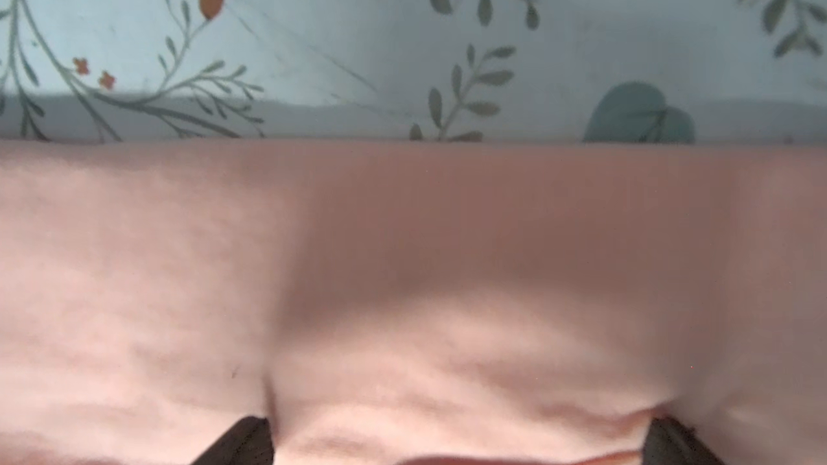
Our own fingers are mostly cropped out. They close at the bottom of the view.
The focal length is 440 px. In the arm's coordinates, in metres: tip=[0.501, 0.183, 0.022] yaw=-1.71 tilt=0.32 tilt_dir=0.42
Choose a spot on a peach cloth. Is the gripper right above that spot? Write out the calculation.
Peach cloth: pixel (462, 309)
Spot straight below the gripper: (460, 422)
Error right in the image ≈ 0.000 m
Error up in the image ≈ 0.027 m
Image right, in the arm's axes = (cos(yaw), sin(yaw)) = (cos(-1.71), sin(-1.71)) = (-0.139, -0.990)
Image up, in the arm's axes = (-sin(yaw), cos(yaw)) = (0.990, -0.139)
Move = error right × image right + error up × image up = 0.000 × (-0.139, -0.990) + 0.027 × (0.990, -0.139) = (0.027, -0.004) m
Goal = tip + move = (0.501, 0.183) + (0.027, -0.004) = (0.528, 0.179) m
Length of the move = √(0.027² + (-0.004)²) = 0.027 m
Lined up (within 0.02 m)? 0.027 ≥ 0.02, so no
